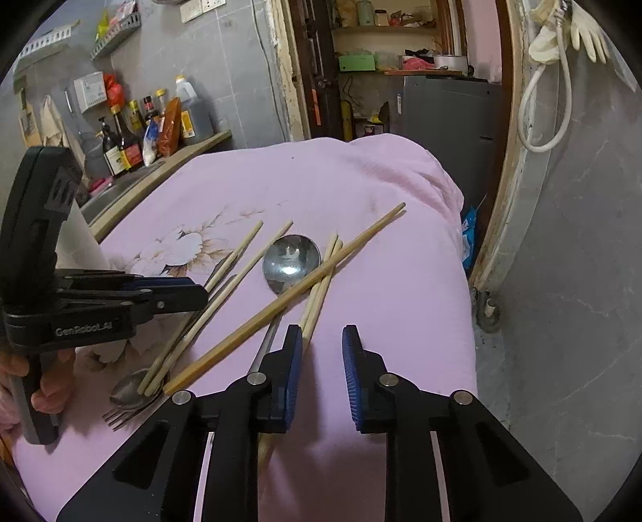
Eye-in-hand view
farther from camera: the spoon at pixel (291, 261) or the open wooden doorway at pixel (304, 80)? open wooden doorway
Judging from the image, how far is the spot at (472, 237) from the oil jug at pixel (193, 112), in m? 1.190
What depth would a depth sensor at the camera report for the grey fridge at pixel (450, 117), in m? 0.796
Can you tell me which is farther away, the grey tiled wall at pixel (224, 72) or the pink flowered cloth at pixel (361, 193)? grey tiled wall
